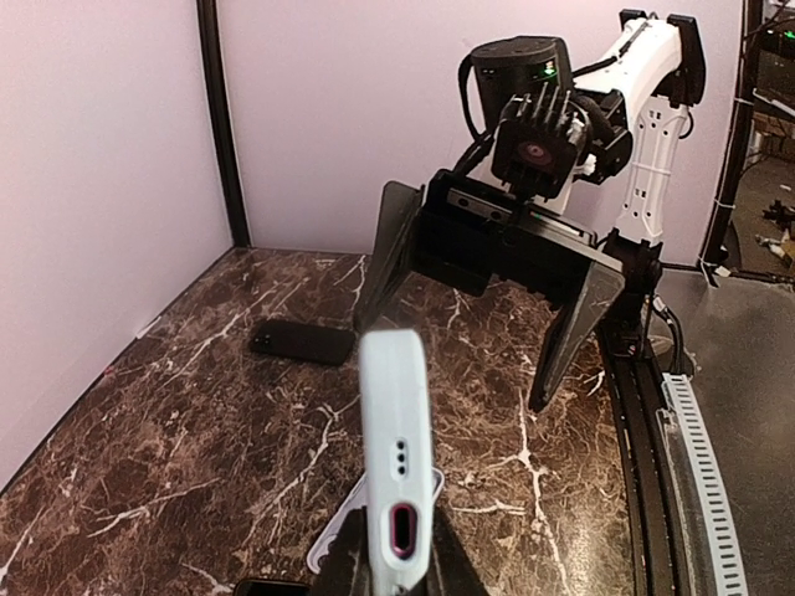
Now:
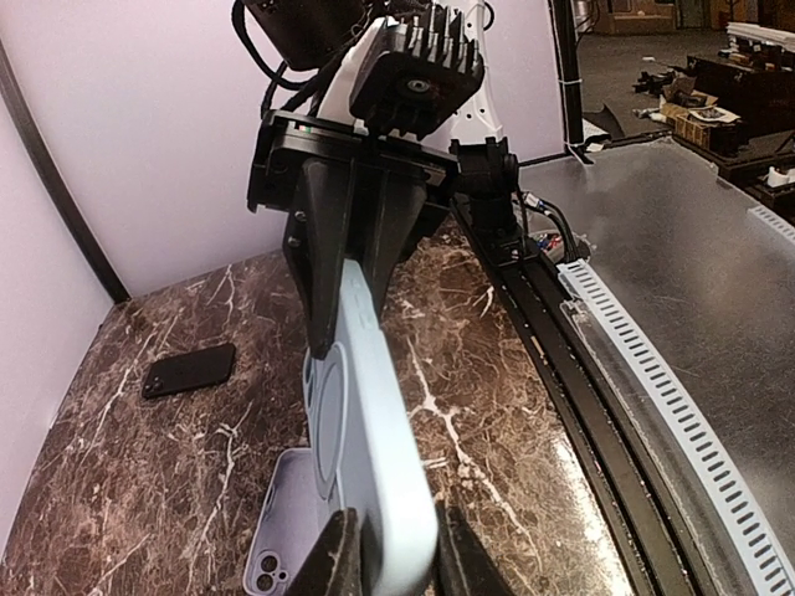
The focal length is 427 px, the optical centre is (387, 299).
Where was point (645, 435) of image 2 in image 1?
[690, 548]
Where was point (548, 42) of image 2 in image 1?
[718, 161]
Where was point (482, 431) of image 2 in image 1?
[561, 497]
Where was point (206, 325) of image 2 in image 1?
[329, 304]
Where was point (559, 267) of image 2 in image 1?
[665, 376]
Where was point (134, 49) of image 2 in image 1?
[344, 22]
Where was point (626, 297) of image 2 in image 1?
[712, 424]
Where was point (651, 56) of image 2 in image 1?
[788, 186]
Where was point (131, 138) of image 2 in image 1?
[311, 102]
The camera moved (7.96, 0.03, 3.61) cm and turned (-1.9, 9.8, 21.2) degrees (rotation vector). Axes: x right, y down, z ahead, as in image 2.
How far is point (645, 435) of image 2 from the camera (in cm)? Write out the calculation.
In image 1: (690, 548)
Lens distortion: too large to triangulate
Estimated depth ≈ 31.1 cm
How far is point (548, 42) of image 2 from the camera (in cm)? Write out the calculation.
In image 1: (718, 161)
Lens distortion: too large to triangulate
Estimated depth ≈ 64.3 cm
